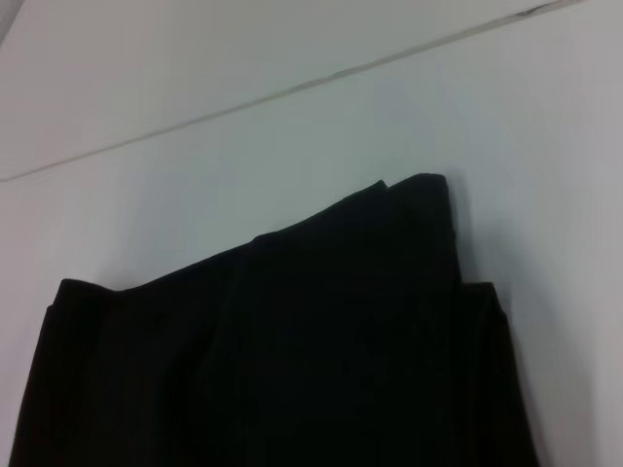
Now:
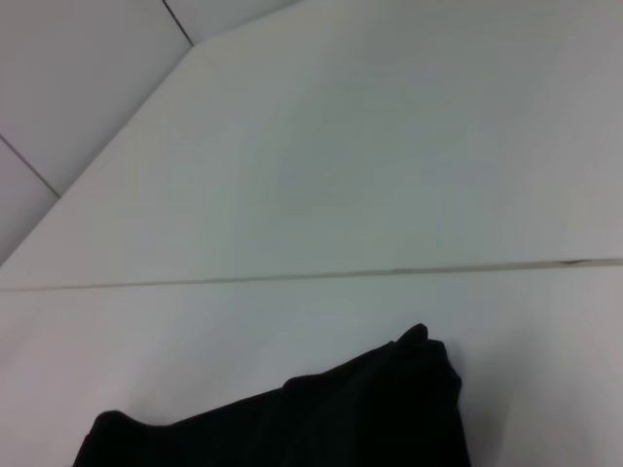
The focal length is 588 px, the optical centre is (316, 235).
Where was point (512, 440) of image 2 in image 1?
[481, 216]
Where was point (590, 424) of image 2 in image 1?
[564, 180]
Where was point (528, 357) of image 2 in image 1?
[489, 128]
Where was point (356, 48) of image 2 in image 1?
out of view
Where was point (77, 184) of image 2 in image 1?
out of view
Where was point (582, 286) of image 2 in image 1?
[542, 35]
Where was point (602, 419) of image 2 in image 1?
[576, 172]
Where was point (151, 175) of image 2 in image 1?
[63, 43]
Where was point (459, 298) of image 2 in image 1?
[409, 85]
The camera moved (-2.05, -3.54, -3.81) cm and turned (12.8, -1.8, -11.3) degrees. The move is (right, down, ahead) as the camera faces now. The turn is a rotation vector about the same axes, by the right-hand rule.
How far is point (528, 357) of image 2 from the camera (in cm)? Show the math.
In image 1: (489, 128)
Lens distortion: small
Without the rotation = (489, 128) rotated by (-12.8, 1.8, 11.3) degrees = (512, 297)
Disparity in y = 297 - 357 = -60 px
Pixels from centre = 297 - 235 = 62 px
Depth = (focal length * move down - pixels from centre * move ahead) / disparity = (588 * (-3.54) - 62 * (-3.81)) / (-60) = (-2081.52 - (-236.22)) / (-60) = -1845.3 / (-60) = 30.8 cm
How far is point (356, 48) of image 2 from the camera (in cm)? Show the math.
In image 1: out of view, so can't triangulate
Estimated depth ~ 72.5 cm
